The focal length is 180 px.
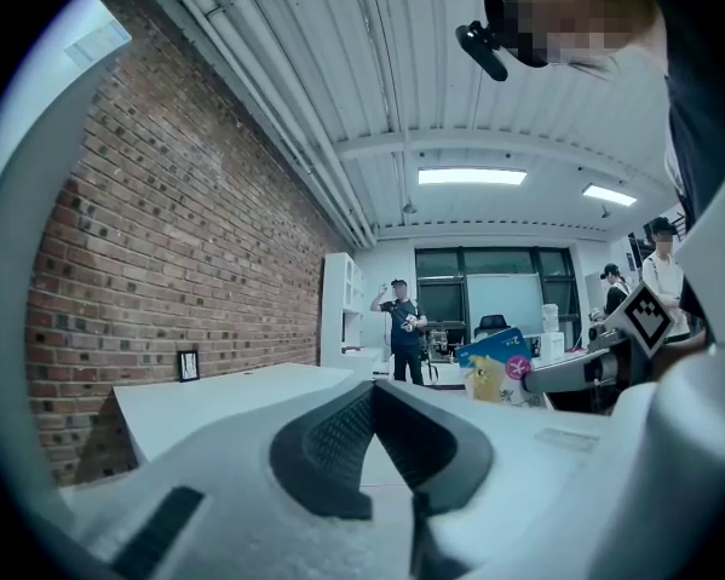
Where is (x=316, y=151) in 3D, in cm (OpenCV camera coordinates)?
(-45.1, -132.5, 149.3)

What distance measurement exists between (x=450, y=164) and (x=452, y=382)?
10.416ft

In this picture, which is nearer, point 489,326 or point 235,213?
point 235,213

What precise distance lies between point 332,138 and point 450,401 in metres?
2.330

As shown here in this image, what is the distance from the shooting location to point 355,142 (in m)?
1.594

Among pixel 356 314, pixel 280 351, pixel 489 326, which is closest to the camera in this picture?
pixel 280 351

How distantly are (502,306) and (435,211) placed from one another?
221.6cm

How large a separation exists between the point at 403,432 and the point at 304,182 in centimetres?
224.9

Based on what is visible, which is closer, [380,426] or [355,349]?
[380,426]

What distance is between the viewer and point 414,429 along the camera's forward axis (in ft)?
0.218

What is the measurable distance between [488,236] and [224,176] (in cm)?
377.8

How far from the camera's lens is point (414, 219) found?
3140 millimetres

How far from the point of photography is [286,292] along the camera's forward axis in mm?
1544

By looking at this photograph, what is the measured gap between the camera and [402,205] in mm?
2711

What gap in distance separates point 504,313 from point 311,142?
3950mm

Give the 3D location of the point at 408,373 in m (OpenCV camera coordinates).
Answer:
(0.616, 1.133, 2.287)

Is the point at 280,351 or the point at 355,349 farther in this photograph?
the point at 355,349

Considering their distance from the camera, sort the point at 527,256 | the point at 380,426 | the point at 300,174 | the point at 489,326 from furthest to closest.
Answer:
the point at 527,256, the point at 489,326, the point at 300,174, the point at 380,426

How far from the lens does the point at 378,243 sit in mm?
3384

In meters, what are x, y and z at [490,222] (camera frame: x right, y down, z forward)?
(2.419, -1.302, 2.900)

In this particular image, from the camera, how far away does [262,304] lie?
1253mm

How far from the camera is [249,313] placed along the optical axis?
1138 millimetres

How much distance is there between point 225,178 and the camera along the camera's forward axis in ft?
2.951
